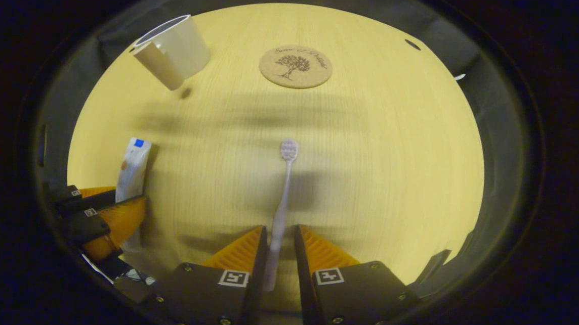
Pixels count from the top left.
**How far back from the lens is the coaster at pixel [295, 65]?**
Maybe 17 cm.

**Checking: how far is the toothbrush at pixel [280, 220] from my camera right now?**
Depth: 14 cm.

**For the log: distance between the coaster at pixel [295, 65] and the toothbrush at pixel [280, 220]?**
It's about 20 cm.

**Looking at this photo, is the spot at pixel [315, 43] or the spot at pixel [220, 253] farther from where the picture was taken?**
The spot at pixel [315, 43].

